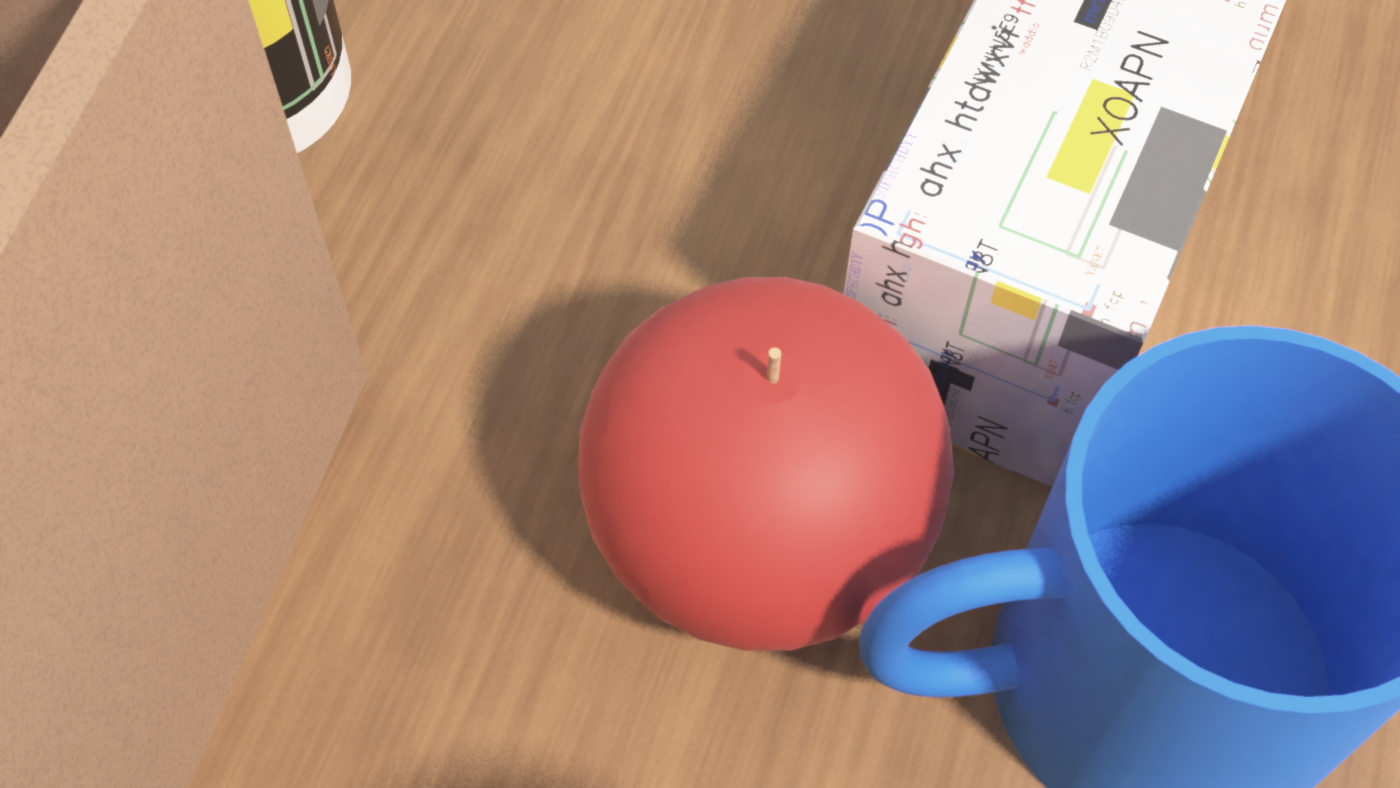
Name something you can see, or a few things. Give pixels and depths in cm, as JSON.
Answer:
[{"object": "box", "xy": [1050, 203], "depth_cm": 38.5}]

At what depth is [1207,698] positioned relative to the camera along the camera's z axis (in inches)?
12.49

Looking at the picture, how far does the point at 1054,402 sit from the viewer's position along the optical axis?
15.84 inches

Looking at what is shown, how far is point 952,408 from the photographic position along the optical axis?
0.425 m

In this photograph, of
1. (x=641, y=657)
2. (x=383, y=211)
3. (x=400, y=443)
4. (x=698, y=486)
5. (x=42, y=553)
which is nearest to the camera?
(x=42, y=553)

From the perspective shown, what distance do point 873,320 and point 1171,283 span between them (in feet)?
0.400

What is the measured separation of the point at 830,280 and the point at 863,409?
10.8cm

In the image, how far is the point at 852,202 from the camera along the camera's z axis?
1.565 ft

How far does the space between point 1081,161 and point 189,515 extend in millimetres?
207

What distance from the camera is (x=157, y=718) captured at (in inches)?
14.54

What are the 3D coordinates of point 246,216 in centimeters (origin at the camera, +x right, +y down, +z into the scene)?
(-9.1, -3.5, 34.9)

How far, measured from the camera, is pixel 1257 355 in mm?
355

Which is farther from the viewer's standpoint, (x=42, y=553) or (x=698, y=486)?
(x=698, y=486)

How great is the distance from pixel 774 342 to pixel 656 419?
29mm

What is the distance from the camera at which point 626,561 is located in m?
0.375

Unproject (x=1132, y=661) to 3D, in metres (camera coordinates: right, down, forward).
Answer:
(0.080, 0.050, 0.325)

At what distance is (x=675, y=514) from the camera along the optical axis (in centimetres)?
35.9

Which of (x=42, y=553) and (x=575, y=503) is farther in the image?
(x=575, y=503)
